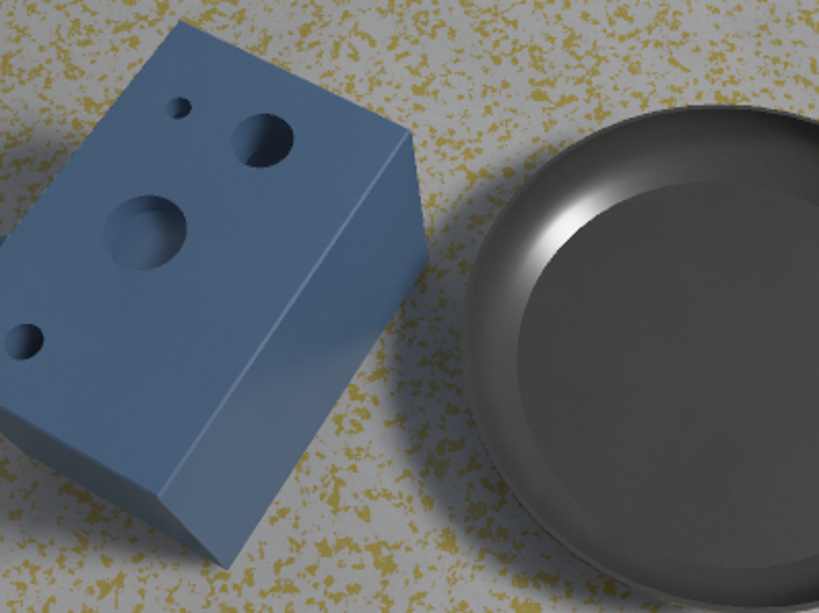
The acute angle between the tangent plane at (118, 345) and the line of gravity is 90°.
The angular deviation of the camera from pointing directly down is 26°.
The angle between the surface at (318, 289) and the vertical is 0°.
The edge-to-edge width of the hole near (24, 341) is 0.7 cm.
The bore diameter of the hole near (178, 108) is 0.5 cm.
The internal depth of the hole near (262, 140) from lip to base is 1.1 cm.
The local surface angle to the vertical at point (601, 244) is 90°.
